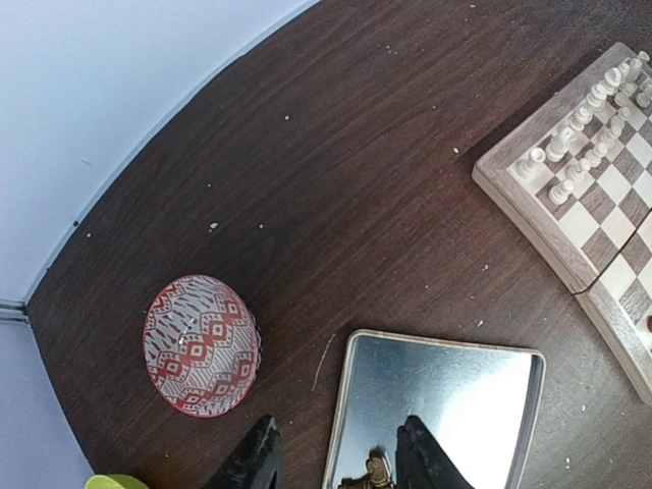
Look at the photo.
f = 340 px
Tell me by how much point x=211, y=349 is farther from the camera than point x=507, y=450. (Unit: mm) Format: JSON
=> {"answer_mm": 67}
Tell me by how much point x=56, y=316 is farther from the camera than point x=564, y=35. (Unit: mm) Format: JSON
=> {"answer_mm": 78}
Tell me by how much point x=328, y=56 is farther from the camera than point x=537, y=124. (Unit: mm) Format: JSON
=> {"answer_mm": 93}
Give the depth of point x=391, y=345 relative to the camera. (Unit: mm) Format: JSON
=> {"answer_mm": 277}
